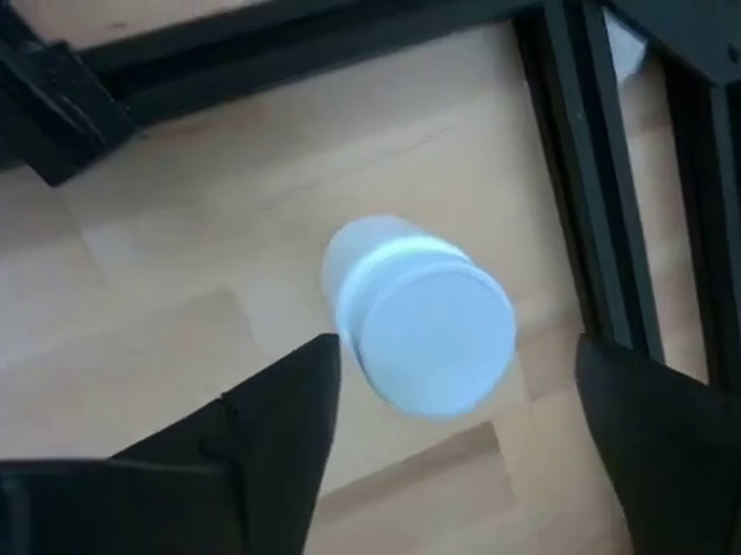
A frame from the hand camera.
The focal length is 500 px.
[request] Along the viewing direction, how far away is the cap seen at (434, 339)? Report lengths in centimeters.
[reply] The depth is 10.8 cm.
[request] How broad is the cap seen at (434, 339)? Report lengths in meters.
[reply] Around 0.032 m across.
